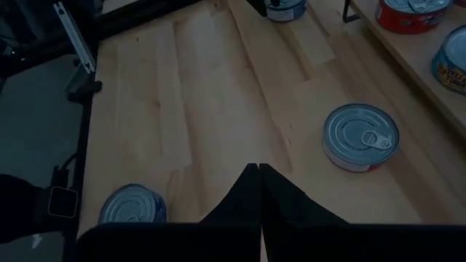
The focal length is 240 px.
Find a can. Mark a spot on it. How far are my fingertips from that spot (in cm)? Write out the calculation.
Where the fingertips would meet: at (258, 173), depth ≈ 10.9 cm
Can: at (361, 134), depth ≈ 29.2 cm
Forward = object depth - fingertip depth = 29.2 - 10.9 = 18.3 cm
Right of the fingertips ≈ 14.6 cm
Down from the fingertips ≈ -1.7 cm
Total distance = √(forward² + right² + down²) = √(18.3² + 14.6² + (-1.7)²) = 23.5 cm
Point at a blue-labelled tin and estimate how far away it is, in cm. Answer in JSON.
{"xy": [448, 62], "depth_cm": 26.3}
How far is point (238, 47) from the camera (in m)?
0.46
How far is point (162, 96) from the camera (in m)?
0.45
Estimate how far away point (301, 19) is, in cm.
45.6
